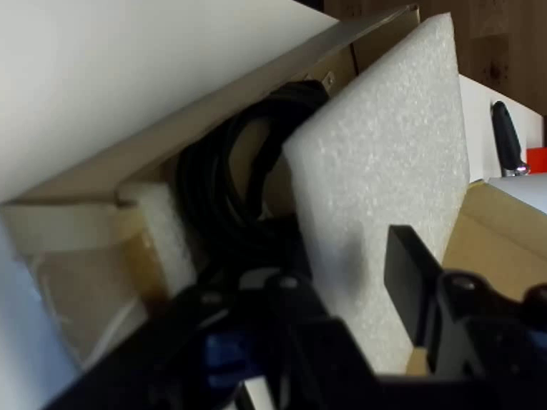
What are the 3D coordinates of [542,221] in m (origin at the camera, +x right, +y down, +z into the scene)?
(0.174, 0.010, 0.350)

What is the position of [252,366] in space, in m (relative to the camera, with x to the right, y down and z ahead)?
(-0.005, 0.038, 0.122)

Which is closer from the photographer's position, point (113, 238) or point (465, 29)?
point (113, 238)

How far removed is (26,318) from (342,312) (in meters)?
0.093

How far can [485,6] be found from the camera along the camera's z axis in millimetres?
1691

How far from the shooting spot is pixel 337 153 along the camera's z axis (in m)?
0.162

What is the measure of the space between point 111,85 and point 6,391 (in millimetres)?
97

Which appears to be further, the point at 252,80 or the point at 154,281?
the point at 252,80

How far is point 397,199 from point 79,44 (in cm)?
13.0

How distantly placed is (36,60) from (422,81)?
170mm

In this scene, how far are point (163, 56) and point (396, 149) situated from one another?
97 millimetres

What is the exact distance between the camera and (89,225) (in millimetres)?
117

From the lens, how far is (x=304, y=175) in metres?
0.148

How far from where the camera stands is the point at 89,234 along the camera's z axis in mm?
118

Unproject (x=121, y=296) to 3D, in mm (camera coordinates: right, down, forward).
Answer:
(-36, 21, 122)

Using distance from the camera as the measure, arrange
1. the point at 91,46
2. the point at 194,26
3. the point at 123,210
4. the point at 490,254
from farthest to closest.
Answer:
the point at 490,254 > the point at 194,26 > the point at 91,46 > the point at 123,210

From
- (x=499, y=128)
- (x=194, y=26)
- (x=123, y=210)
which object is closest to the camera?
(x=123, y=210)

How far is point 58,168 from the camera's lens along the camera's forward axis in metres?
0.153

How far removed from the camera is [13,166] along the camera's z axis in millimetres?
141

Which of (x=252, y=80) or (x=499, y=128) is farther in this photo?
(x=499, y=128)

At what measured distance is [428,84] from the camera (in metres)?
0.253

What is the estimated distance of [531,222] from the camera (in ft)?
1.138

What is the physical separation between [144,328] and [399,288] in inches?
3.23
